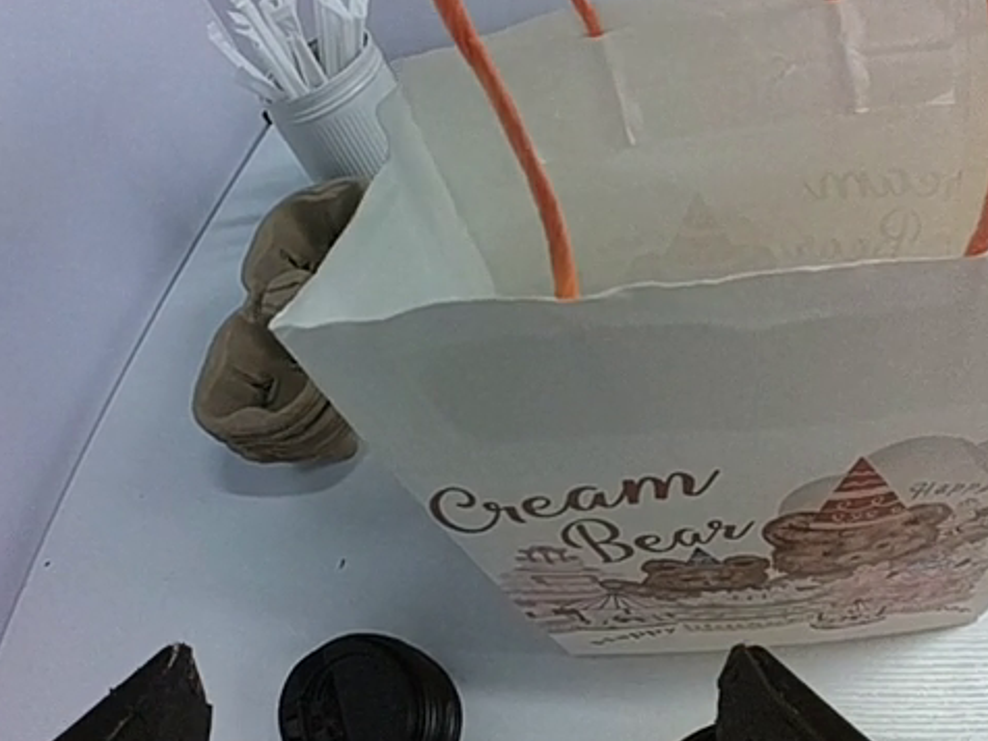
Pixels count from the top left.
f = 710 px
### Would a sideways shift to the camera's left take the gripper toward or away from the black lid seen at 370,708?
Toward.

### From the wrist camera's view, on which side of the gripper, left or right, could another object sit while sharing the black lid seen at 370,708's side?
Left.

